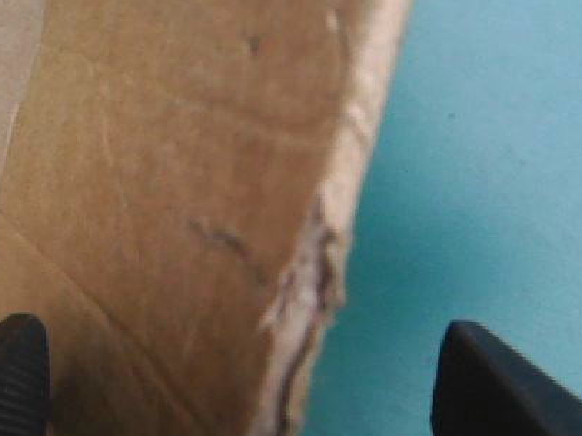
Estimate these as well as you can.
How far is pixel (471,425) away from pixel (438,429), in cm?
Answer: 1.5 cm
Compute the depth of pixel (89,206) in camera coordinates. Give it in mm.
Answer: 130 mm
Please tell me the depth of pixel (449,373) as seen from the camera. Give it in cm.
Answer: 11.7 cm
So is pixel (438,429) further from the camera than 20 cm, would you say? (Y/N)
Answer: N
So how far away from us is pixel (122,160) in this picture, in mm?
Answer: 122 mm
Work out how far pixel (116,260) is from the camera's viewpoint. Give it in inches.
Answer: 4.6 in
